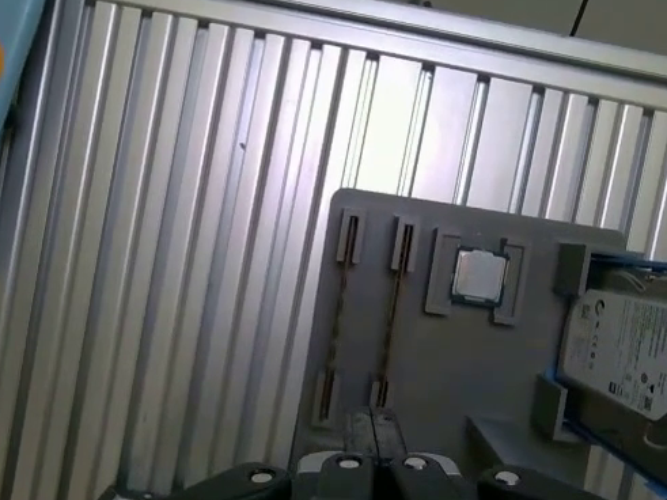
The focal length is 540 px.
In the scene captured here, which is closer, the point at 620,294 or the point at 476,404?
the point at 620,294

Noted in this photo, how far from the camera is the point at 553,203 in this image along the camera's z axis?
1.229 ft

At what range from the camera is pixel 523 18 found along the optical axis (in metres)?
1.039

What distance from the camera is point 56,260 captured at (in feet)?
1.218

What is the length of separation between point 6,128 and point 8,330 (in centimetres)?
14.1

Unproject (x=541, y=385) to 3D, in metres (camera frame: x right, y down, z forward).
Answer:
(0.142, 0.092, 0.364)

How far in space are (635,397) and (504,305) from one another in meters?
0.101

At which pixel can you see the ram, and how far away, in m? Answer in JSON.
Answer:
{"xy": [389, 326], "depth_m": 0.364}

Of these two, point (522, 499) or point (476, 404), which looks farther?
point (476, 404)

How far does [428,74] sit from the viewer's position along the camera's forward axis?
37.6 cm

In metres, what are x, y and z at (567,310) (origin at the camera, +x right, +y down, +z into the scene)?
(0.161, 0.042, 0.369)

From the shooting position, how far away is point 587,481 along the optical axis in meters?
0.380

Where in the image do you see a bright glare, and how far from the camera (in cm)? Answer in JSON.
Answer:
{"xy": [383, 116], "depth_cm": 37.3}

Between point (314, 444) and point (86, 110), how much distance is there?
0.280 metres

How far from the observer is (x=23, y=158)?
369 mm

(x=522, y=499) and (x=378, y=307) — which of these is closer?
(x=522, y=499)

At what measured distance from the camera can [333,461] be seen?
0.114 meters

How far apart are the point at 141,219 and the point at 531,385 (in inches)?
11.60

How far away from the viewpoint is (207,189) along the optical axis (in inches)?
14.66
